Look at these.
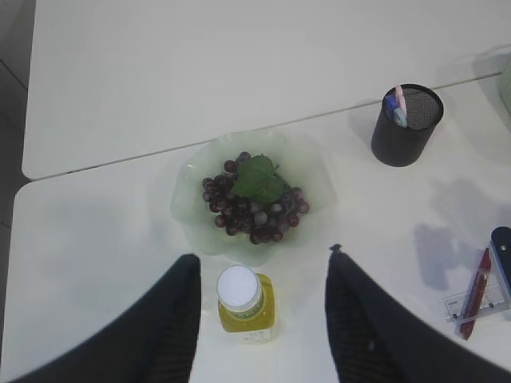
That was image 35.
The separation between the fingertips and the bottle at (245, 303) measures 24.5 cm.
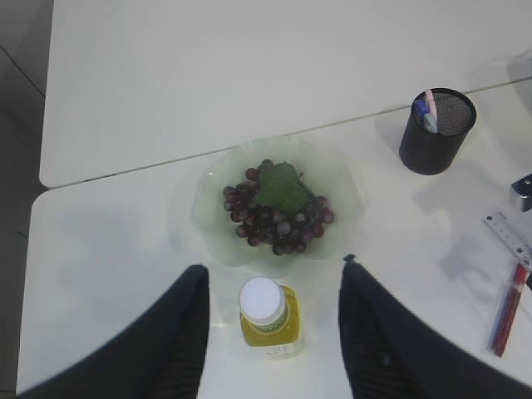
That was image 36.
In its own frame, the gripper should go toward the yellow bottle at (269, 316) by 0.1 cm to the left and 15.9 cm down.
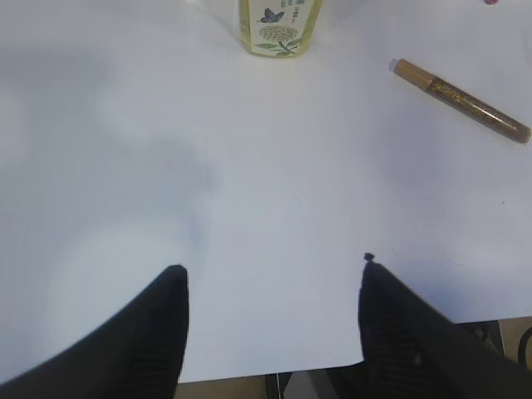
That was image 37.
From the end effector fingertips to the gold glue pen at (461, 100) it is 30.2 cm.
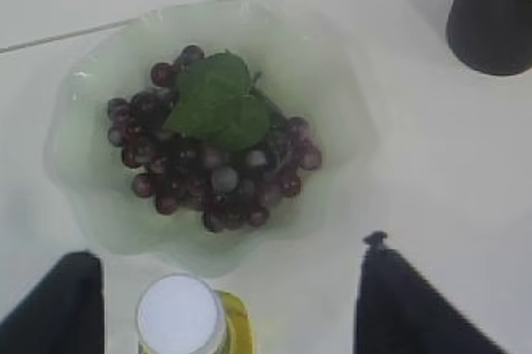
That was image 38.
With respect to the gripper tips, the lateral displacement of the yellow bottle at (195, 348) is 1.2 cm to the left.
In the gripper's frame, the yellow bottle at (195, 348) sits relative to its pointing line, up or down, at 15.6 cm down.
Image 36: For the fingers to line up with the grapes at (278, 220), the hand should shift 1.3 cm to the right.
